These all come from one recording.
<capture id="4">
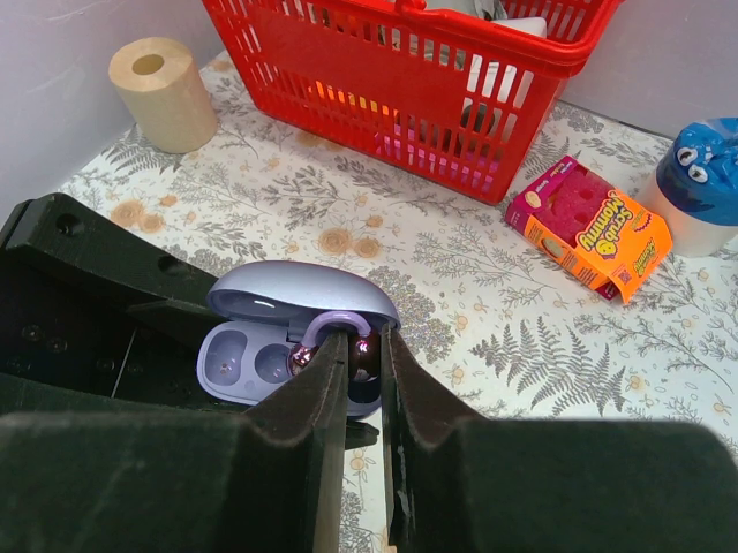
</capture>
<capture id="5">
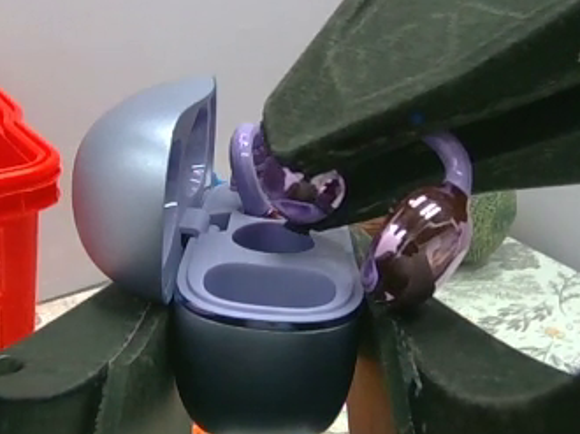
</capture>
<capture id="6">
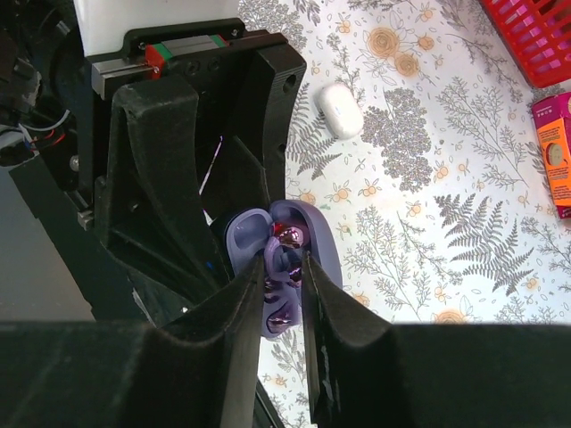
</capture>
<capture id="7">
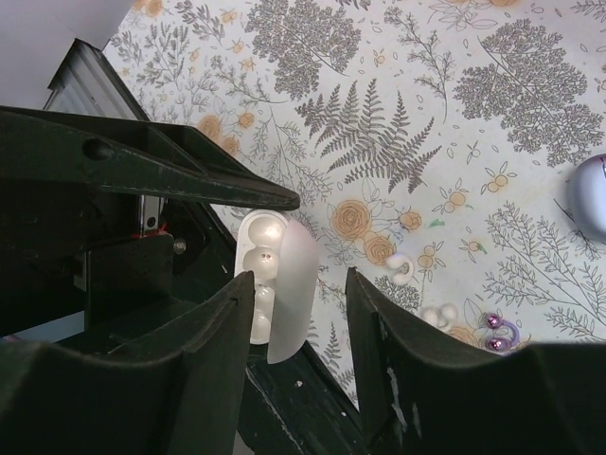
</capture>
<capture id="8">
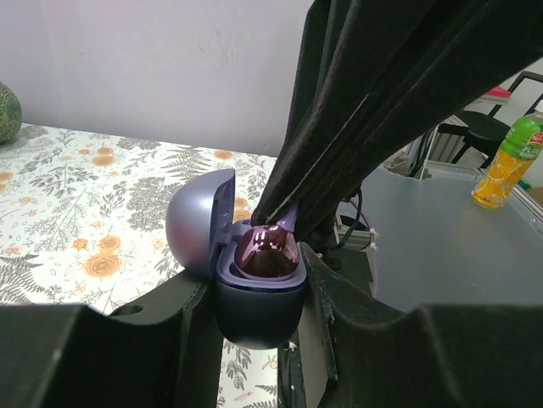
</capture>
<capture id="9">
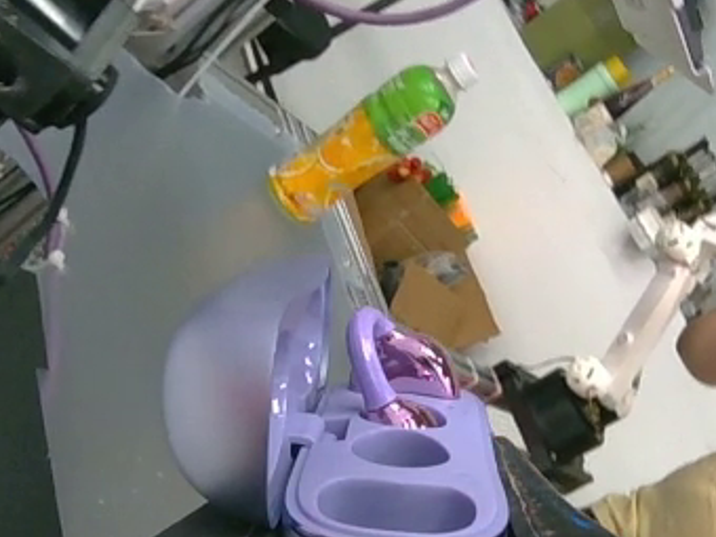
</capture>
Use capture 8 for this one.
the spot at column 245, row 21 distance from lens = 63 cm
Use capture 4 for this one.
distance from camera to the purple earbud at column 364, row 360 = 14 cm
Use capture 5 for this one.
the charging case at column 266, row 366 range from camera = 9 cm
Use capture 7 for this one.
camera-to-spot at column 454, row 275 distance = 32 cm
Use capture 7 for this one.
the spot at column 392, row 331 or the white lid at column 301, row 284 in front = the spot at column 392, row 331
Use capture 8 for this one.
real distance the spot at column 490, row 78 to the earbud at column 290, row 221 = 6 cm
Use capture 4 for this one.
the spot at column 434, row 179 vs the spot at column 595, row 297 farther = the spot at column 434, row 179
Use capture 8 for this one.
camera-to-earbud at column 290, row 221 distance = 10 cm
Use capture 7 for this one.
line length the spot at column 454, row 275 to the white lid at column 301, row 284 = 20 cm
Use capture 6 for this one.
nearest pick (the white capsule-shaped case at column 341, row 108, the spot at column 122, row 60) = the spot at column 122, row 60
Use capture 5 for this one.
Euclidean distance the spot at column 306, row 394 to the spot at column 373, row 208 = 3 cm
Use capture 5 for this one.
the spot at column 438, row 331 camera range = 9 cm
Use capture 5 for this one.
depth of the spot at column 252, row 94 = 75 cm
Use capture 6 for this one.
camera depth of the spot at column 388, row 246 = 43 cm
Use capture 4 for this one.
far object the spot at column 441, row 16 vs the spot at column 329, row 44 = the spot at column 329, row 44
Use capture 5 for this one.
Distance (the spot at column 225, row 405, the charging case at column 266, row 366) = 1 cm
